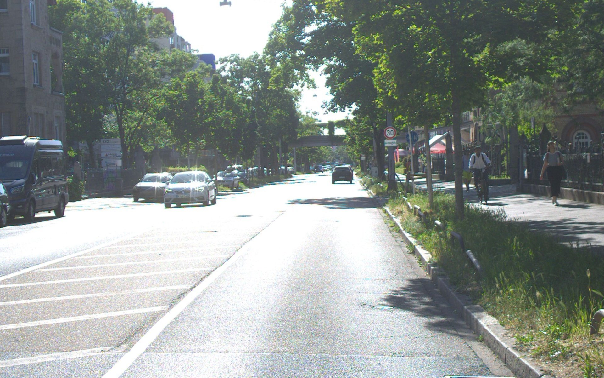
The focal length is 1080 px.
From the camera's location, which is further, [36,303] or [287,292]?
[287,292]

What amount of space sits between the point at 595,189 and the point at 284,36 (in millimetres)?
27173

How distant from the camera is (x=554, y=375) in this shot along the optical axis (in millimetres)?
7604

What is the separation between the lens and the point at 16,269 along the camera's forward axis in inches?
657

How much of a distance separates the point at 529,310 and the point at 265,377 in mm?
2834

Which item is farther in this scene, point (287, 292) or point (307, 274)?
point (307, 274)

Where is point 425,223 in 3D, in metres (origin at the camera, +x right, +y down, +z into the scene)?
(2.62, 0.79, 22.56)

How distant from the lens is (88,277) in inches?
593

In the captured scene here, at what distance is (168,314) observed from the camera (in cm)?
1125

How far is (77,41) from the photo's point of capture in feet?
256

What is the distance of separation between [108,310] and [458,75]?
382 inches

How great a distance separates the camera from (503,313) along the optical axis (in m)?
10.2

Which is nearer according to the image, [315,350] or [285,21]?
[315,350]

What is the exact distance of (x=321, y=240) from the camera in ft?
69.9

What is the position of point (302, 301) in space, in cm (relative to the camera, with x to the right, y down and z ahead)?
(3, 132, 1234)

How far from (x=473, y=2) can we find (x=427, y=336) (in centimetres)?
966

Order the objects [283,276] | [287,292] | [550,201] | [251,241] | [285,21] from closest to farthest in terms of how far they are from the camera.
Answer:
[287,292] < [283,276] < [251,241] < [550,201] < [285,21]

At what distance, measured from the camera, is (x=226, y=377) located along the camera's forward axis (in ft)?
26.3

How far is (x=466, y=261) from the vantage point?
13.9 metres

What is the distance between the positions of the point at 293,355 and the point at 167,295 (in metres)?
4.14

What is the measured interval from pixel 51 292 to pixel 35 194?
20.9 metres

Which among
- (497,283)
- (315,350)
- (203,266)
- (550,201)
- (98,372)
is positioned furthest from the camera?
(550,201)

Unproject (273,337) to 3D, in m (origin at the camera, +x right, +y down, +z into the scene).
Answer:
(-0.24, 1.40, 9.94)
